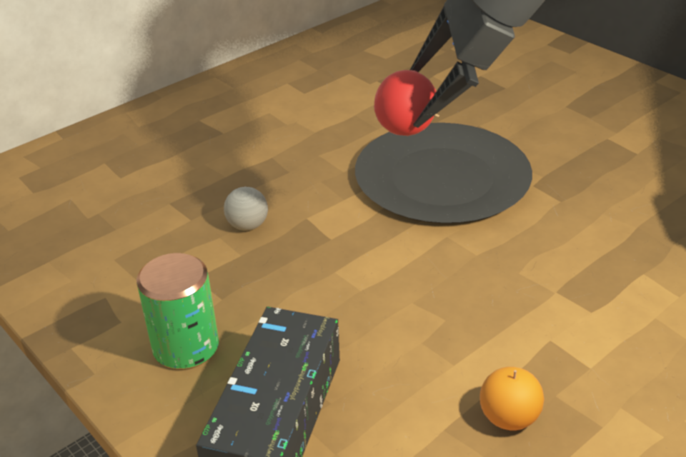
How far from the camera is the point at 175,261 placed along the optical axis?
93.9cm

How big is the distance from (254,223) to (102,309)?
0.709 feet

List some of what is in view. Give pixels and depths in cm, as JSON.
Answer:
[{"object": "can", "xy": [178, 310], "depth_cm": 90.8}, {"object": "ball", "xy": [246, 208], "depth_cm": 111.9}]

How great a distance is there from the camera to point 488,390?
2.850 ft

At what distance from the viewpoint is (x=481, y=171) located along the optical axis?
4.072ft

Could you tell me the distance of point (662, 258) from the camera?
3.576 feet

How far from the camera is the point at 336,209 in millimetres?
1188

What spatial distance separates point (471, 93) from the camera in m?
1.423

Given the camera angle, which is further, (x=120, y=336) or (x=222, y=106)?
(x=222, y=106)

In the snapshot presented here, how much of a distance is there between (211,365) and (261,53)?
744 millimetres

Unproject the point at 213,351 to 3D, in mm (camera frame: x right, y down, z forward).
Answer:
(-143, 136, 974)

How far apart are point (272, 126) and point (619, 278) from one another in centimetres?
57.4

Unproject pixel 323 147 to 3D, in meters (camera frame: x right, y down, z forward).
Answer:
(-0.029, -0.120, 1.309)

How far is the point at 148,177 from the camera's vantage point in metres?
1.260

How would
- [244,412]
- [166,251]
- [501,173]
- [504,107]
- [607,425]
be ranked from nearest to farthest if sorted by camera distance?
[244,412] < [607,425] < [166,251] < [501,173] < [504,107]

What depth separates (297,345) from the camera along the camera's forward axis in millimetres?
900

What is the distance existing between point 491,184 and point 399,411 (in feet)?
1.379

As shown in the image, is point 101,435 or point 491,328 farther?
point 491,328
